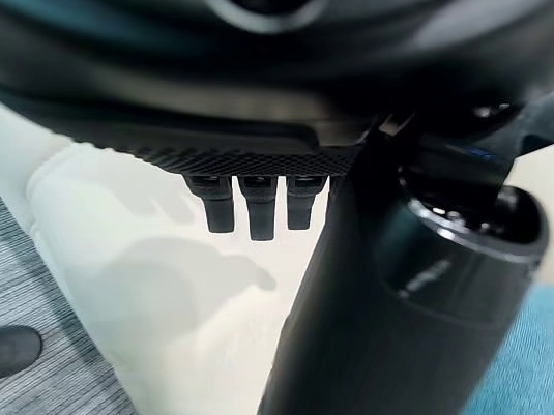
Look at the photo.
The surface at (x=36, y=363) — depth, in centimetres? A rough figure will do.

54 cm.

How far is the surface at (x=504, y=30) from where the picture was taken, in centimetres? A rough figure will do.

5 cm.

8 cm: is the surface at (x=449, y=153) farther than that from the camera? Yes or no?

No.

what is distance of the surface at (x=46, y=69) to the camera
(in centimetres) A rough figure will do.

5 cm.

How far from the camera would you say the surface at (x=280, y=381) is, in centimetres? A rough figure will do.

9 cm.

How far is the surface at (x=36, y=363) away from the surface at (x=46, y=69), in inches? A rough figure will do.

27 in.

